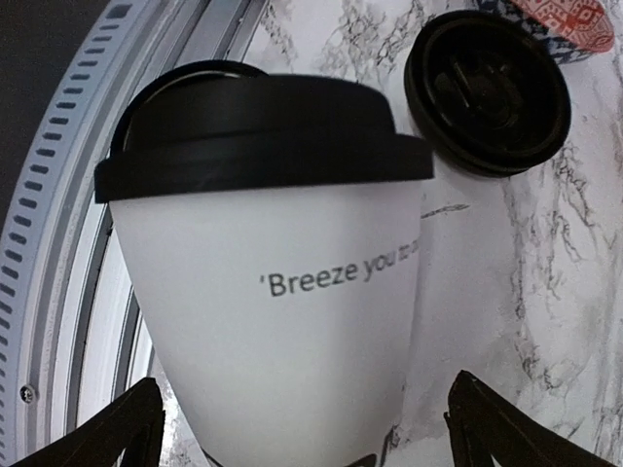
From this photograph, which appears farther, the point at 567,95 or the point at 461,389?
the point at 567,95

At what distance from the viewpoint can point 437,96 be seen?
0.138 metres

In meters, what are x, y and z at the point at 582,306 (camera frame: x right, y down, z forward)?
(0.167, 0.045, 0.149)

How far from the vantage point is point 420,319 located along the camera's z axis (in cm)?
14.7

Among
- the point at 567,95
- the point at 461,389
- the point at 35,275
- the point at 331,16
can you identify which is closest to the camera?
the point at 461,389

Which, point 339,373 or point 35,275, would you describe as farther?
point 35,275

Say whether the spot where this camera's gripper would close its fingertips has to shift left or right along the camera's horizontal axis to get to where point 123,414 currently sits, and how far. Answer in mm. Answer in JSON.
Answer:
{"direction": "left", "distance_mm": 48}

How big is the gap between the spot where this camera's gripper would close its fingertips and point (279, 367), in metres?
0.043

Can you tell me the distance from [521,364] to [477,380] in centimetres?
9.3

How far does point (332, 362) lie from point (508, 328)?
0.440ft

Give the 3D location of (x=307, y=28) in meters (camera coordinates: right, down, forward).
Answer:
(0.002, -0.122, 0.177)

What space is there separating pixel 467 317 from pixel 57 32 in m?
0.336

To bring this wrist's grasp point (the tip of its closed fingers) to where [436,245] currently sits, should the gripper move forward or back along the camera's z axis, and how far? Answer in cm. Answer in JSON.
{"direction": "forward", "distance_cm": 6.0}

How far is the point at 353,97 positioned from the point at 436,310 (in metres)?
0.120

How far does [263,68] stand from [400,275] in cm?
14.9

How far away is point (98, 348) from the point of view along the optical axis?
0.143 metres

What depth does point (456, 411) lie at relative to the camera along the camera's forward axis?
8.9 cm

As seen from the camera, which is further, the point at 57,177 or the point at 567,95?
the point at 57,177

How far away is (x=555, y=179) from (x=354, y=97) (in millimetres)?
177

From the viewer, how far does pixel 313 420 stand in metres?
0.064

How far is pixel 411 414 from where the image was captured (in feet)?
0.454

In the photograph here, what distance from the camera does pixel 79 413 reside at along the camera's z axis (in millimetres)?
135

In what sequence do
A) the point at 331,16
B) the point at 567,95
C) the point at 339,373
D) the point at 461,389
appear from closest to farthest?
the point at 339,373
the point at 461,389
the point at 567,95
the point at 331,16

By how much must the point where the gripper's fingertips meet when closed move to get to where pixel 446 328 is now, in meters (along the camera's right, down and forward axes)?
(0.067, -0.005, 0.053)

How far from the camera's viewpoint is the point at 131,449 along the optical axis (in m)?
0.077

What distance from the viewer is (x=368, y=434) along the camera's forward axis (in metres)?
0.073

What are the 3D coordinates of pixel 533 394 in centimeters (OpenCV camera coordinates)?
(12.7, 9.0, 14.0)
